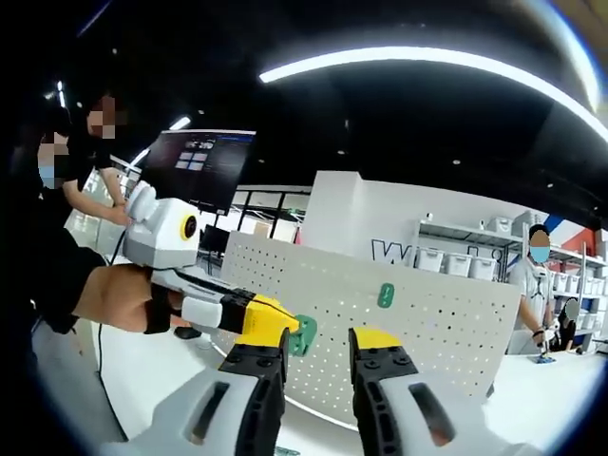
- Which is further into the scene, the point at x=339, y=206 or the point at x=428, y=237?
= point at x=339, y=206
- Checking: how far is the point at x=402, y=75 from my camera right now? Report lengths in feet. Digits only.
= 4.3
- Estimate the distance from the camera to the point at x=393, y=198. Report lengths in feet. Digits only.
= 9.4
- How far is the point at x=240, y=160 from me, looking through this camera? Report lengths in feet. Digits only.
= 2.2
